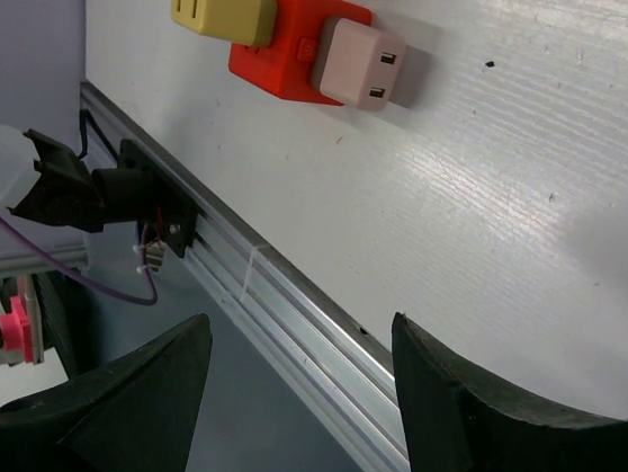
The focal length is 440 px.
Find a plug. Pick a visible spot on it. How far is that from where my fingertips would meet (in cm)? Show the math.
Where the fingertips would meet: pixel (299, 323), depth ~ 14.9 cm
Plug: pixel (236, 21), depth ~ 23.2 cm
Forward = object depth - fingertip depth = 23.2 - 14.9 = 8.3 cm
Right of the fingertips ~ -3.6 cm
Down from the fingertips ~ -14.9 cm
Total distance = sqrt(forward**2 + right**2 + down**2) = sqrt(8.3**2 + (-3.6)**2 + (-14.9)**2) = 17.4 cm
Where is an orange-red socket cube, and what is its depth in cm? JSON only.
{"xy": [279, 67], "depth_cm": 25.1}
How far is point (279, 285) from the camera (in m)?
0.380
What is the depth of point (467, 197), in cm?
24.0
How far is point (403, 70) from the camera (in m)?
0.258
